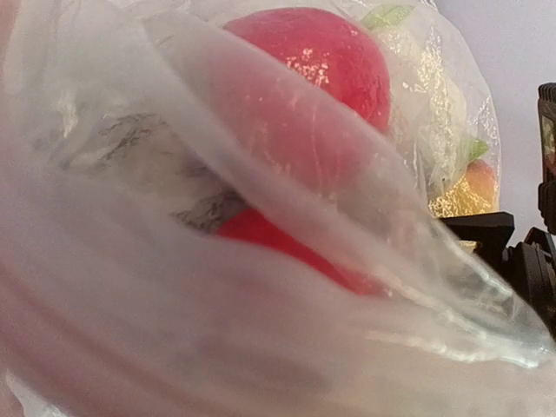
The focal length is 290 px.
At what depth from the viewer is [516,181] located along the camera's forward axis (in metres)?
0.407

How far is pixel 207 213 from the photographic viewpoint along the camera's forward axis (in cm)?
13.1

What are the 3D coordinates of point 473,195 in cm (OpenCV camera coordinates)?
(13.3, -1.4, 17.6)

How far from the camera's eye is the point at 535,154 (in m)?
0.366

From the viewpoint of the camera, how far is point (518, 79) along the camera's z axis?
346 millimetres

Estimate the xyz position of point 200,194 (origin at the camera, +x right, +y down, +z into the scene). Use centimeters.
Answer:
(-3.8, -0.9, 13.0)

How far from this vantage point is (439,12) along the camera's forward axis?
396 millimetres

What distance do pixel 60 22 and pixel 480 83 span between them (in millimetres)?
563

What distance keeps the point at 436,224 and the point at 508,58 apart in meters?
0.445

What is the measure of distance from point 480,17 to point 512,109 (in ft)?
0.558

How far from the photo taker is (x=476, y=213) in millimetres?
173

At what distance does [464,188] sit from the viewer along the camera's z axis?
6.96 inches

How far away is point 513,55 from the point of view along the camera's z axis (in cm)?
33.5

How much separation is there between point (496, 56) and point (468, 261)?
1.478ft

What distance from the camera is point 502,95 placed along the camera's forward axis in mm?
379

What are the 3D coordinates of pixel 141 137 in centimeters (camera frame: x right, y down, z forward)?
(-6.2, -3.3, 11.4)
